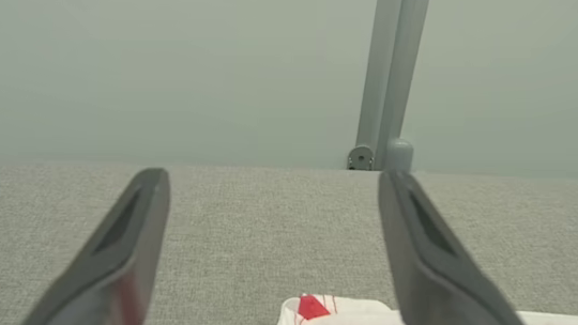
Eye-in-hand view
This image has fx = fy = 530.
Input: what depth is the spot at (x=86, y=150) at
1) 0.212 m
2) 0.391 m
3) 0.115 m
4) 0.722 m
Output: 4
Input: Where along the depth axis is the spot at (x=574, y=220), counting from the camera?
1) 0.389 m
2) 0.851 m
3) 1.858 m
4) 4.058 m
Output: 1
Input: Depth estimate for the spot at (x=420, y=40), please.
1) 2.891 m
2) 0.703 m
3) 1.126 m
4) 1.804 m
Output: 2
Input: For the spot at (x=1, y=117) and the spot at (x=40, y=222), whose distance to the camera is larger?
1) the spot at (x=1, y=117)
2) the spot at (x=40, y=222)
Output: 1
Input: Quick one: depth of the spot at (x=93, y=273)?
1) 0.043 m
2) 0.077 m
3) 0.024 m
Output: 2
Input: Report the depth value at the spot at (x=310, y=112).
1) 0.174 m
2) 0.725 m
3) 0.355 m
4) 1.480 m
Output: 2
